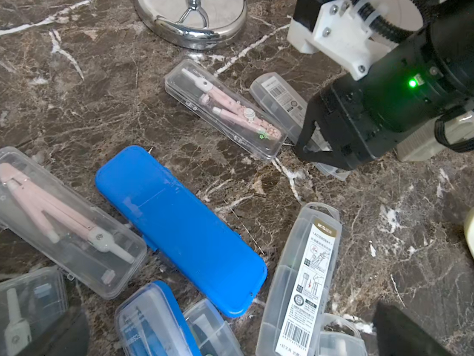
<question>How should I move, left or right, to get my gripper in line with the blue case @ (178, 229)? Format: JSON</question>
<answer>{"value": "left"}</answer>
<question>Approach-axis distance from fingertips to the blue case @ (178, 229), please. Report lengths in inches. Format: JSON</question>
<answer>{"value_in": 4.7}</answer>
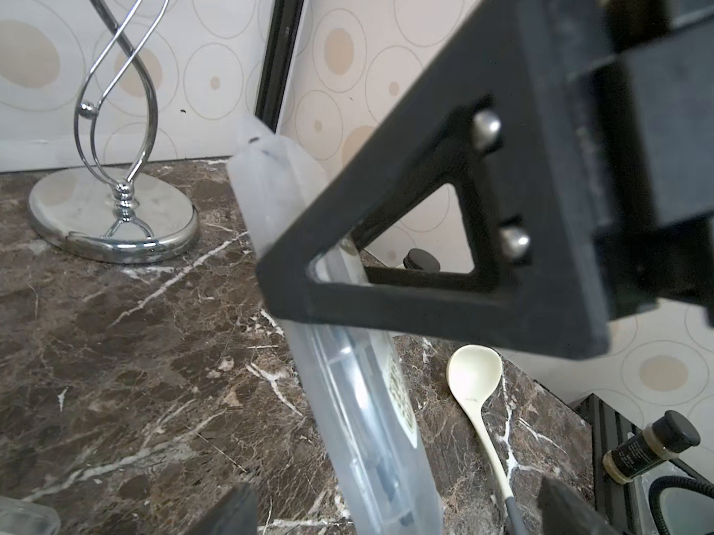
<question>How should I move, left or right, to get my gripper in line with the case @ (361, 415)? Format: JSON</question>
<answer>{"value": "left"}</answer>
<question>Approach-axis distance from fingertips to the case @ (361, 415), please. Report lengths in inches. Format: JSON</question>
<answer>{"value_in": 0.6}</answer>
